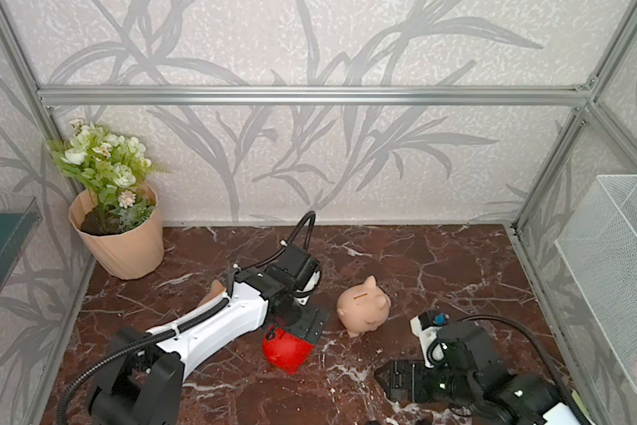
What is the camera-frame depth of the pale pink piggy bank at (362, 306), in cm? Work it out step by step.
Physical span: about 10.7 cm
Edges: (348, 286), (377, 327)
Span in pixels = sqrt((377 - 348)^2 + (327 - 286)^2) = 50 px
Focal length: about 440 px
Distance = focal length * physical span / span in pixels = 440 * 10.7 / 50 = 94.2 cm
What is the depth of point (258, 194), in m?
1.20
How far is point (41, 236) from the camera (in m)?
1.02
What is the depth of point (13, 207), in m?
0.89
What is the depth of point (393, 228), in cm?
123.0
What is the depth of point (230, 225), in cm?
124.2
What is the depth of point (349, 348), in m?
0.99
